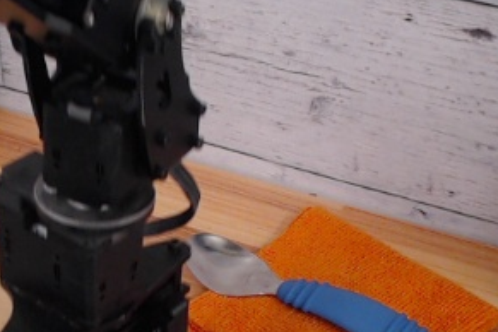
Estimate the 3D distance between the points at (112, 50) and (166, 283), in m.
0.129
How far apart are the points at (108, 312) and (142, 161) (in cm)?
5.8
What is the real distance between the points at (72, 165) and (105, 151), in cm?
1.5
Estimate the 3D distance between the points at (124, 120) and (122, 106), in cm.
0.5
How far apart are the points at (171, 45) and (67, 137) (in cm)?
4.3
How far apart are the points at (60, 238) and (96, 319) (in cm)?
3.1
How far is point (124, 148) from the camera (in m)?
0.321
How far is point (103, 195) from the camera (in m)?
0.330
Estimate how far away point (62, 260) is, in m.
0.351
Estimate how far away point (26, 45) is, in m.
0.316
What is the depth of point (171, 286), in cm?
39.9
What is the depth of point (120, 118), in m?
0.313
